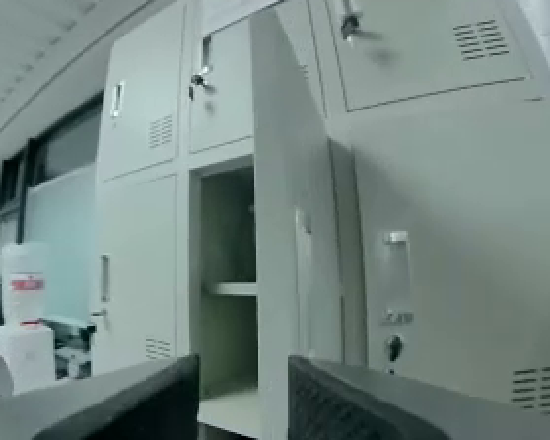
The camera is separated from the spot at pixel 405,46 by 390 millimeters.
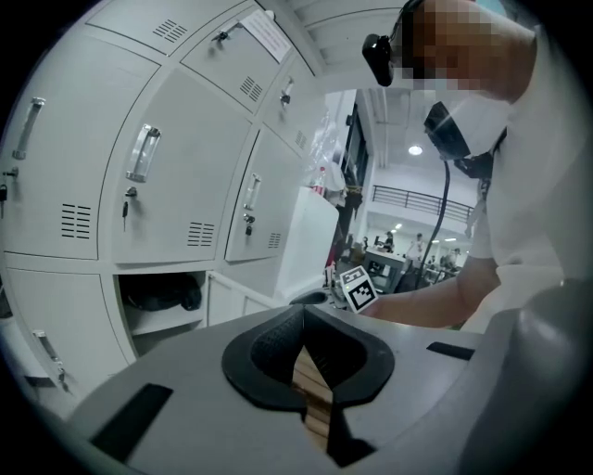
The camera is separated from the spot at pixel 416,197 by 4445 millimeters.
